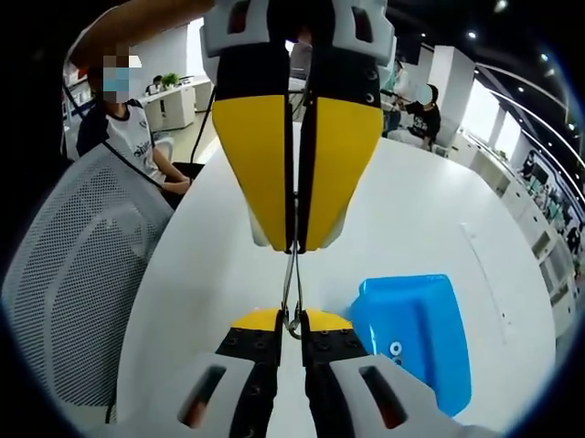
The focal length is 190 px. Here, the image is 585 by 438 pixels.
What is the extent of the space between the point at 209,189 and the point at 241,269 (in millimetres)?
174

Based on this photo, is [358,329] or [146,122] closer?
[358,329]

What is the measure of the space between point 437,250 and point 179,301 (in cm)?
38.4

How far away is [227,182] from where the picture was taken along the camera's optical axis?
33.2 cm

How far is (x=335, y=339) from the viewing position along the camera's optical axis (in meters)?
0.073

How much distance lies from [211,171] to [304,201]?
0.356 metres

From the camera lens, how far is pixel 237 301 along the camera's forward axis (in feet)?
0.616

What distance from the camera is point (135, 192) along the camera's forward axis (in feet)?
0.660

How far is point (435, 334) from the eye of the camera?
154 millimetres

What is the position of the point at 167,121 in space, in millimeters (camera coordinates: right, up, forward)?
(-2195, 1769, 2485)

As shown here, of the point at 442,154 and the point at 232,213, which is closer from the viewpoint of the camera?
the point at 232,213

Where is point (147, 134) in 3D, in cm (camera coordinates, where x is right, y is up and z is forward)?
(-59.3, 36.0, 55.3)

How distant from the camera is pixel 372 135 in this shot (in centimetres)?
5.0

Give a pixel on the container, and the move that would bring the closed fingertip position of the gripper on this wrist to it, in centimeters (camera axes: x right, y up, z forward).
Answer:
(430, 309), offset (16.2, -4.4, 5.1)

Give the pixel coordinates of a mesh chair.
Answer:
(83,273)

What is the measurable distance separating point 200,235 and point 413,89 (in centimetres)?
237.4

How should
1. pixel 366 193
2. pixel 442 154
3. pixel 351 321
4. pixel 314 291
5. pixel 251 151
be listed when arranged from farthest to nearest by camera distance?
pixel 442 154, pixel 366 193, pixel 314 291, pixel 351 321, pixel 251 151

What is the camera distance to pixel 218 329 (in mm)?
163

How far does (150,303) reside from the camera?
0.164 meters
